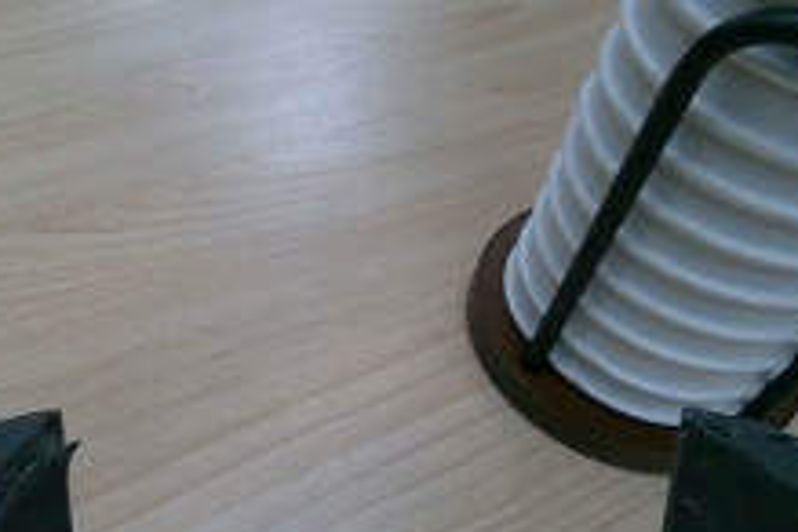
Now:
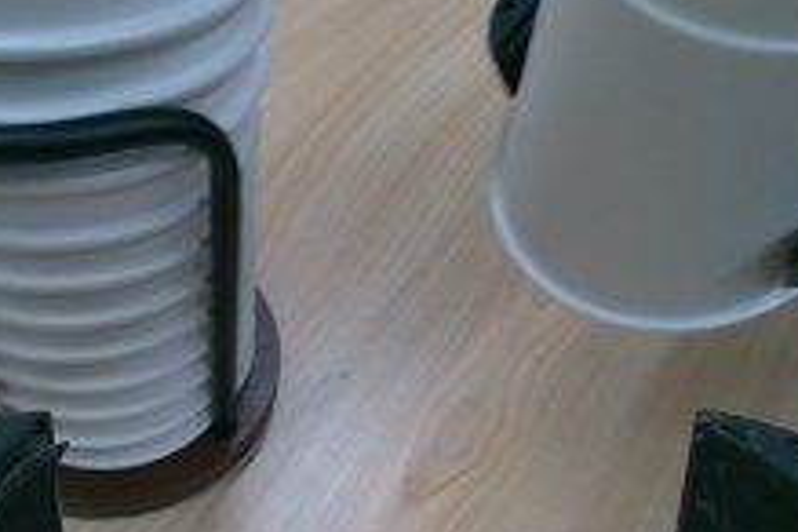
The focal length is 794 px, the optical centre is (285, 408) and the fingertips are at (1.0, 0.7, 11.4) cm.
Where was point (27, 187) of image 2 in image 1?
out of view
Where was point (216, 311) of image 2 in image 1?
out of view
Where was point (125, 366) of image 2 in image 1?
[745, 318]
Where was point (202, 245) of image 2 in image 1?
out of view
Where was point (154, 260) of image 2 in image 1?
out of view
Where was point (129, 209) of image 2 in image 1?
out of view
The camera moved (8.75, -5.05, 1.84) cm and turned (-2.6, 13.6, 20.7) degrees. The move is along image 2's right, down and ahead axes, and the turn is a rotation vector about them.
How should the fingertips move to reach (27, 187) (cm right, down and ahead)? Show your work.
In image 1: out of view, so can't triangulate
Depth ≈ 14.1 cm
Right of the camera = (x - centre x) × depth / focal length = (27 - 285) × 14.1 / 794 = -4.6 cm
Down from the camera = (y - centre y) × depth / focal length = (187 - 408) × 14.1 / 794 = -3.9 cm
From the fingertips = (right, down, depth) - fingertips = (-4.6, -3.9, 14.1) - (1.0, 0.7, 11.4) = (-5.6, -4.6, 2.7) cm
Between the fingers? no
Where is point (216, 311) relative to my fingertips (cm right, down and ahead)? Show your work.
In image 1: out of view, so can't triangulate
Depth ≈ 18.5 cm
Right of the camera = (x - centre x) × depth / focal length = (216 - 285) × 18.5 / 794 = -1.6 cm
Down from the camera = (y - centre y) × depth / focal length = (311 - 408) × 18.5 / 794 = -2.3 cm
From the fingertips = (right, down, depth) - fingertips = (-1.6, -2.3, 18.5) - (1.0, 0.7, 11.4) = (-2.6, -3.0, 7.1) cm
Between the fingers? no
